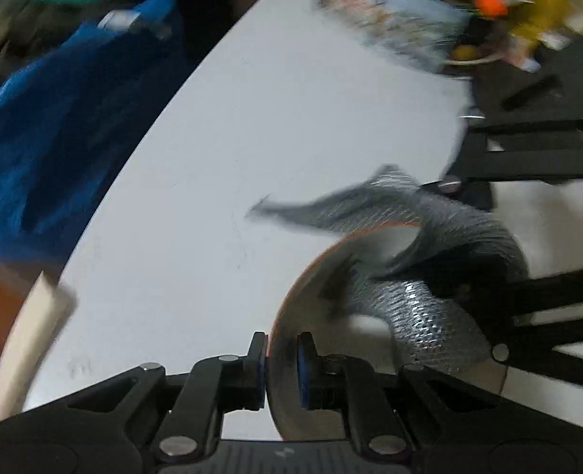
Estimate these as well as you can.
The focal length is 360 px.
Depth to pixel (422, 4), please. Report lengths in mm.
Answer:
257
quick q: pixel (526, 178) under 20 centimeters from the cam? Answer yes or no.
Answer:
yes
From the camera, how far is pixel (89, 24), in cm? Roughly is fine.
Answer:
25
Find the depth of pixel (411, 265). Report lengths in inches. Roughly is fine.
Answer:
6
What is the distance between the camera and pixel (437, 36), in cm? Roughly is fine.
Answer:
28
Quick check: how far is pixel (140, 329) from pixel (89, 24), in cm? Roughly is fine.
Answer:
28
